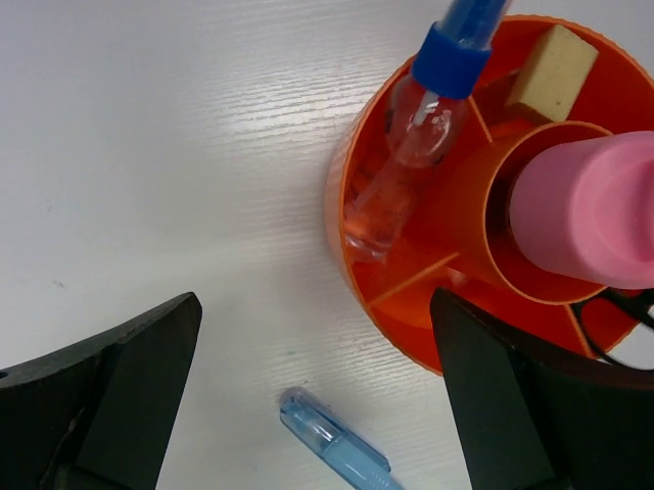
farther of the surface at x=63, y=381 and the surface at x=389, y=158:
surface at x=389, y=158
depth margin the surface at x=427, y=410 over the surface at x=390, y=147 (centimetres):
12.2
camera depth of the surface at x=85, y=413 (centimetres):
8.0
sensor-to-surface at x=515, y=142 distance (centimetres):
13.0
camera depth of the surface at x=379, y=138 (centimetres):
15.0
